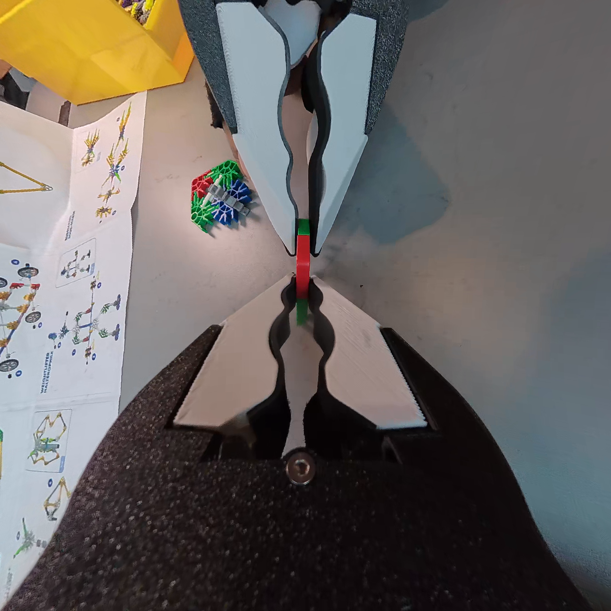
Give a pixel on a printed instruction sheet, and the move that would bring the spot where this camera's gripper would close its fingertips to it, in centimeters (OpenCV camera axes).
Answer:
(82,297), offset (-24.8, 0.6, 13.3)

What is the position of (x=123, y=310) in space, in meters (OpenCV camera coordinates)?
(-0.178, 0.005, 0.250)

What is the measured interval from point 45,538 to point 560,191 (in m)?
0.452

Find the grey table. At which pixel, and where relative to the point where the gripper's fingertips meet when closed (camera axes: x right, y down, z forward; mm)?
[463,297], offset (82, 10, -19)

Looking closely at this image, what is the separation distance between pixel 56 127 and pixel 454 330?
54.5 cm

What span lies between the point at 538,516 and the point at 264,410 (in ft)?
0.422

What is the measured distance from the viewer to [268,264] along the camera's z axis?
191mm

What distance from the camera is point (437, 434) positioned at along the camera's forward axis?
6.2cm

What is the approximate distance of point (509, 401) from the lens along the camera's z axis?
11.8 cm

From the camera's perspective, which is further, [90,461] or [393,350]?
[90,461]

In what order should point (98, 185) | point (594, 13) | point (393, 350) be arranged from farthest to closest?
1. point (98, 185)
2. point (594, 13)
3. point (393, 350)

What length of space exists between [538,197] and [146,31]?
34.6 cm

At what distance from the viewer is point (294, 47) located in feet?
0.407

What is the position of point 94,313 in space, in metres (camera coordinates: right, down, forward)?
(-0.221, 0.008, 0.269)

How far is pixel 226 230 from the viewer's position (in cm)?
21.6

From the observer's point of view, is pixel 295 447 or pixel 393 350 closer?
pixel 393 350

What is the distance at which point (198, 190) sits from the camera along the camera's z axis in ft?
0.759

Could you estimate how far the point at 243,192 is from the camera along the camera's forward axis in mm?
208

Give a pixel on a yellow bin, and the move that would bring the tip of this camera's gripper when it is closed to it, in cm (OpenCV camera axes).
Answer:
[92,49], offset (-22.8, -26.0, 12.2)

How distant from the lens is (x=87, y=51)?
0.281 metres
